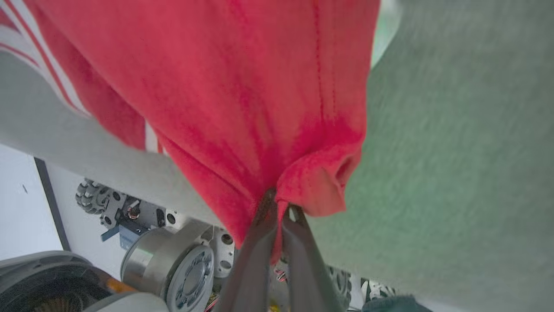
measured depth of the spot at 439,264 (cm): 10.2
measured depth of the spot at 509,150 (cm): 7.6
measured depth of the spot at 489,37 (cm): 6.7
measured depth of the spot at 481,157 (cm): 8.0
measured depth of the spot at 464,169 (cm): 8.4
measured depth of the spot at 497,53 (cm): 6.8
